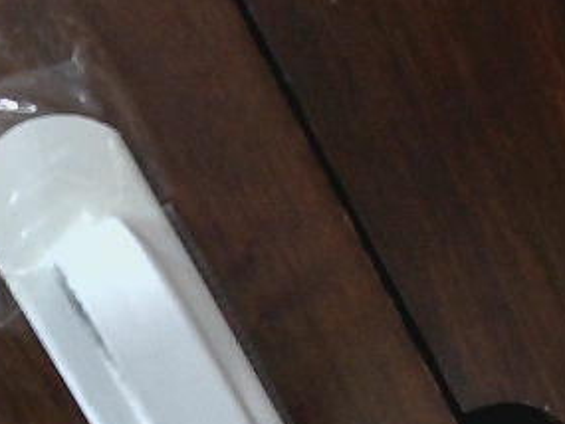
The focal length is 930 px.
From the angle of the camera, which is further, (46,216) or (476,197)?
(476,197)

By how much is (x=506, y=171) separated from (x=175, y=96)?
0.216 ft

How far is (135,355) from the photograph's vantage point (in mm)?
137

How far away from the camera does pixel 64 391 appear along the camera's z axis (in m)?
0.16

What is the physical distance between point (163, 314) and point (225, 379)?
14mm

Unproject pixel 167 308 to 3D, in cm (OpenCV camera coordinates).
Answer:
(-1.7, 1.4, 13.8)

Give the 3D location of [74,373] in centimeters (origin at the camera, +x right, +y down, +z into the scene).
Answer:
(-3.4, 2.6, 14.8)

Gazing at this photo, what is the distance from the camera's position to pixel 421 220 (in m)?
0.18

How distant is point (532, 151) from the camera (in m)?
0.19

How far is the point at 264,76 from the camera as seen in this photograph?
173 mm

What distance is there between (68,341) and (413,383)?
69 mm

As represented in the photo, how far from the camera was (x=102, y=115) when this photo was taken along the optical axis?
166mm

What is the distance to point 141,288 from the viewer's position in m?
0.14

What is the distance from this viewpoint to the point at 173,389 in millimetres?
137

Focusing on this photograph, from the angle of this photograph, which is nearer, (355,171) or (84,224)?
(84,224)

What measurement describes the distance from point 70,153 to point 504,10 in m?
0.09

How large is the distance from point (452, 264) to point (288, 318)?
0.03m

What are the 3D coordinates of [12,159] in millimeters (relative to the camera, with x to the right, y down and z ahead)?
(-46, -9, 155)

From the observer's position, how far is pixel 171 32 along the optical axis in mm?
169

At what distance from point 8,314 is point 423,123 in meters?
0.09

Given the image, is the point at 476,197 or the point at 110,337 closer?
the point at 110,337
